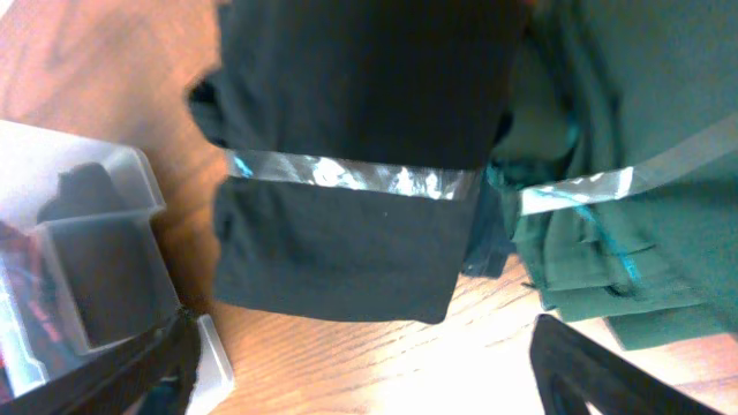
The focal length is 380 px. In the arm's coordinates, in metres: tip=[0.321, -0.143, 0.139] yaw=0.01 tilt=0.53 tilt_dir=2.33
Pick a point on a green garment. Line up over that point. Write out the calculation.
Green garment: at (649, 50)
Where the gripper would land: (432, 276)
Offset right in the image ≈ 0.081 m
Offset up in the image ≈ 0.092 m
Image right, in the arm's axes = (cos(yaw), sin(yaw)) = (cos(0.01), sin(0.01)) = (1.000, 0.010)
Image up, in the arm's axes = (-sin(yaw), cos(yaw)) = (-0.010, 1.000)
Move = offset right × image right + offset up × image up = 0.081 × (1.000, 0.010) + 0.092 × (-0.010, 1.000) = (0.080, 0.093) m
New position = tip + move = (0.321, -0.143) + (0.080, 0.093) = (0.401, -0.050) m
Distance to move = √(0.080² + 0.093²) = 0.123 m
Lined up already (within 0.02 m)? 0.123 ≥ 0.02, so no
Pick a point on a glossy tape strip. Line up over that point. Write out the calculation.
Glossy tape strip: at (270, 166)
Where the gripper would land: (432, 276)
Offset right in the image ≈ -0.065 m
Offset up in the image ≈ 0.049 m
Image right, in the arm's axes = (cos(yaw), sin(yaw)) = (cos(0.01), sin(0.01)) = (1.000, 0.010)
Image up, in the arm's axes = (-sin(yaw), cos(yaw)) = (-0.010, 1.000)
Move = offset right × image right + offset up × image up = -0.065 × (1.000, 0.010) + 0.049 × (-0.010, 1.000) = (-0.065, 0.048) m
New position = tip + move = (0.321, -0.143) + (-0.065, 0.048) = (0.256, -0.095) m
Distance to move = √((-0.065)² + 0.048²) = 0.081 m
Lined up already (within 0.02 m)? 0.081 ≥ 0.02, so no
